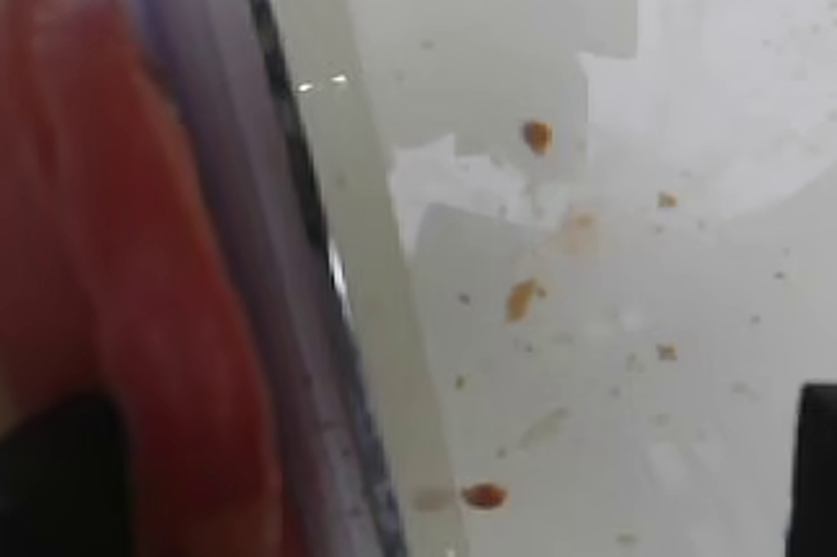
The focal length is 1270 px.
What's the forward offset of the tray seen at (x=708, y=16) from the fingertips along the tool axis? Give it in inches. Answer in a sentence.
Depth-wise, along the approach, the tray seen at (x=708, y=16) lies in front of the fingers by 2.2 in.
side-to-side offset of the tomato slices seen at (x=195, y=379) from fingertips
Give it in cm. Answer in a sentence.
For the fingers to line up with the tomato slices seen at (x=195, y=379), the hand should shift 2.2 cm left.
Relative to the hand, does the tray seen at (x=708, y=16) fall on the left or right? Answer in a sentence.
To bring the tool in line with the tray seen at (x=708, y=16), nudge it right.
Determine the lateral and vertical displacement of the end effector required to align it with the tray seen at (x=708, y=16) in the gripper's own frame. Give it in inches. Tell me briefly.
The gripper should go 1.3 in right and 1.2 in up.
